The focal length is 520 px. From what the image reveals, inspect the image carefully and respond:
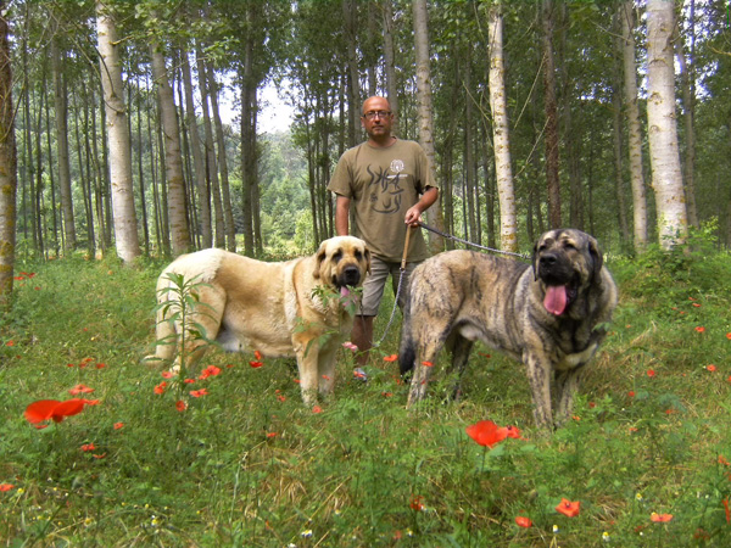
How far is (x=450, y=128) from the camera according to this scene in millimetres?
23203

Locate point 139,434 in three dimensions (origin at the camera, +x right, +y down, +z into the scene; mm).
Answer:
(-1086, 770, 2479)

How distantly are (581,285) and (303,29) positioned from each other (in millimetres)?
20253

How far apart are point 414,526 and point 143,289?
6.30m

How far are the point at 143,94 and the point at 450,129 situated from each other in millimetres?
15375

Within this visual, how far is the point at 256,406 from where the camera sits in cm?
319

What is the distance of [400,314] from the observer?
270 inches

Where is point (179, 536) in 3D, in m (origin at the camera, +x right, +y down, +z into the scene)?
(-0.70, 0.99, 1.94)

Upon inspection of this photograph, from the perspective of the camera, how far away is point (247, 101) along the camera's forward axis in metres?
19.2

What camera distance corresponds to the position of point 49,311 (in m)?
5.55

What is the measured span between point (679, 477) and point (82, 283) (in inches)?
301

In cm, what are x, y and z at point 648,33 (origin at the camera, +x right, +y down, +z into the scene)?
(423, -359, 771)

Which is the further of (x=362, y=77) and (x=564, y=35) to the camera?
(x=362, y=77)

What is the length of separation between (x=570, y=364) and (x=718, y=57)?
23334mm

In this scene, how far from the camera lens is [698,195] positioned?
32.0m

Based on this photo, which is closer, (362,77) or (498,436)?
(498,436)

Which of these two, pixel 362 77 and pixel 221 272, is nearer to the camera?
pixel 221 272

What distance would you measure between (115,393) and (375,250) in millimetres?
2667

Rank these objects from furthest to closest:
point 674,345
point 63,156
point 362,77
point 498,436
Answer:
point 362,77 → point 63,156 → point 674,345 → point 498,436

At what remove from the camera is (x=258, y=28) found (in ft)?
61.6

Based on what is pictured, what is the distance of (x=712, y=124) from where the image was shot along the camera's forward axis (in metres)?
24.2

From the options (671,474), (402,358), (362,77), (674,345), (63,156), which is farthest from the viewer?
(362,77)

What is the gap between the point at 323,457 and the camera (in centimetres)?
246
